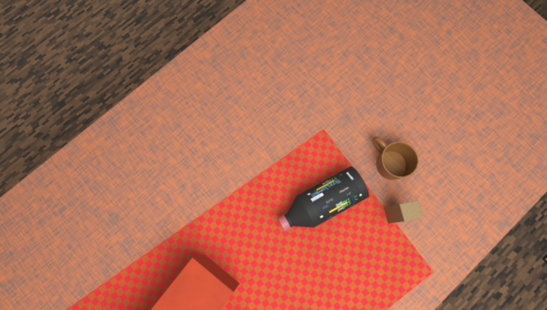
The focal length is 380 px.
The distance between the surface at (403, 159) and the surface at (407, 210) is 0.15 m.
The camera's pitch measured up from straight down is 12°.
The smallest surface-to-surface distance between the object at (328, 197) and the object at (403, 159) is 0.05 m.
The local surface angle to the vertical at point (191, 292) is 90°.
